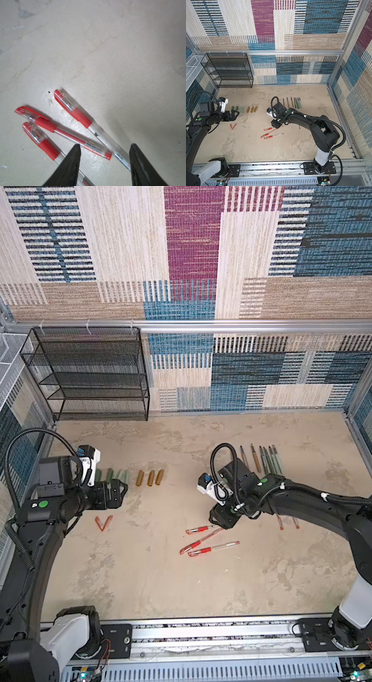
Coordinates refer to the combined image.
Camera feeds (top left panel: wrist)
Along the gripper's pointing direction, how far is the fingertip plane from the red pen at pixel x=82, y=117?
about 4.9 centimeters

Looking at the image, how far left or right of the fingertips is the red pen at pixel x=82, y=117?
left by 2.9 centimeters

